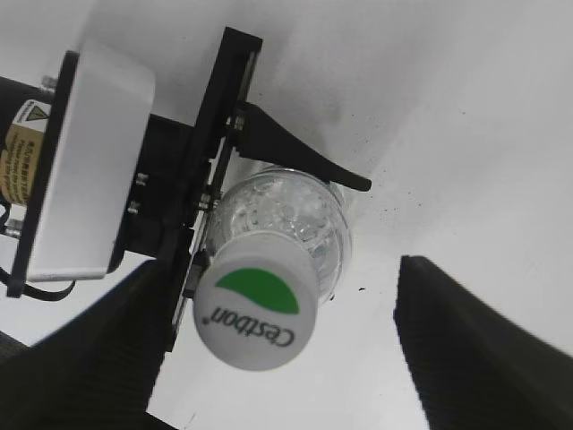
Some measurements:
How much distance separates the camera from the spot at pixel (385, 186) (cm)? About 28 centimeters.
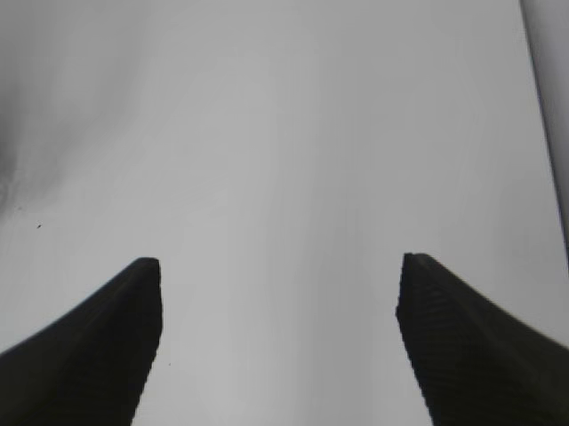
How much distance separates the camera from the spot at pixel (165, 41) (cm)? About 47 centimeters.
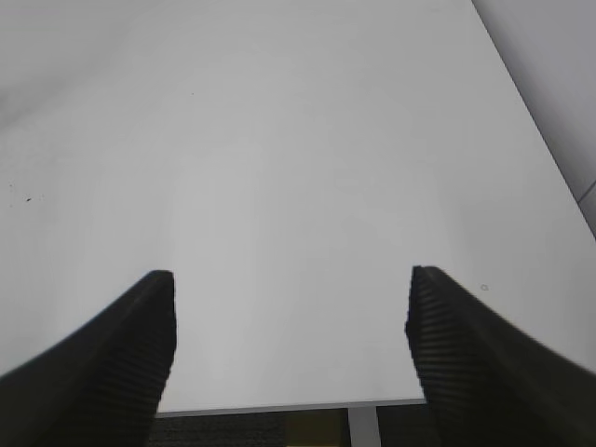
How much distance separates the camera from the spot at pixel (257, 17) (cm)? About 59 centimeters.
